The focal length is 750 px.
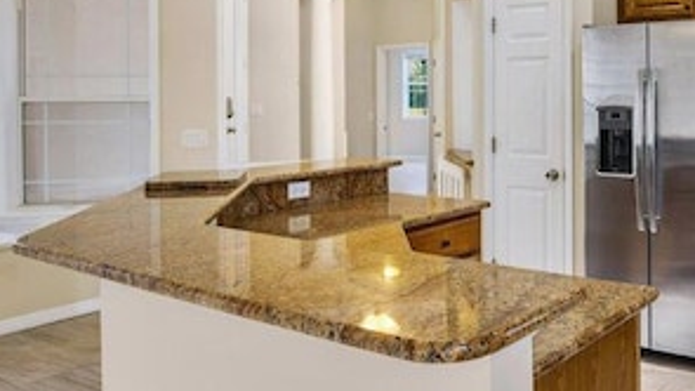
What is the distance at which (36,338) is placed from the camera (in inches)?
186

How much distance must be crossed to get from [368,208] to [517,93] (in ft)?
5.19

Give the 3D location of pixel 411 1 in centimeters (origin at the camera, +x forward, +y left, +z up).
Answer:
(1020, -89, 271)

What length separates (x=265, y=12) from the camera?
859 cm

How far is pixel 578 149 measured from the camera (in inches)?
162

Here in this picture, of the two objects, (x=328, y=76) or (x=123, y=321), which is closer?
(x=123, y=321)

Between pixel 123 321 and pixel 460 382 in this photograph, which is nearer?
pixel 460 382

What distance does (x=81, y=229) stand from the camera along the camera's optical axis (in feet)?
7.20

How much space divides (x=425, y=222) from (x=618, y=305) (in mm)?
1388

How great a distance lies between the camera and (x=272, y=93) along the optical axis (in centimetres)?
867

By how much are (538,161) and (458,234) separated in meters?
1.29

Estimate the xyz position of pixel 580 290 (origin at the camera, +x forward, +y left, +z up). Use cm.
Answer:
(130, -42, -17)

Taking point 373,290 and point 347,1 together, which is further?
point 347,1

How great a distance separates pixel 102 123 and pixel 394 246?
11.2ft

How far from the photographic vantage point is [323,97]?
941 cm

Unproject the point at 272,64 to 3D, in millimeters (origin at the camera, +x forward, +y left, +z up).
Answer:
(8612, 815, 1489)

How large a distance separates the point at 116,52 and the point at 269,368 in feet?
12.8

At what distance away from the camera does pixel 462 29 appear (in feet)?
19.8

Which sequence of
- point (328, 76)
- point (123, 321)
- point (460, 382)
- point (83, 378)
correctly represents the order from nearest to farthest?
1. point (460, 382)
2. point (123, 321)
3. point (83, 378)
4. point (328, 76)

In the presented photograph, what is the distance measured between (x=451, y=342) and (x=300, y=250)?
75 centimetres

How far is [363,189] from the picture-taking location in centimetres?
355

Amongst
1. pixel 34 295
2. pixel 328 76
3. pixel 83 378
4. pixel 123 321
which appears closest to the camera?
pixel 123 321

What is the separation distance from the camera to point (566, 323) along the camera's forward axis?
157cm
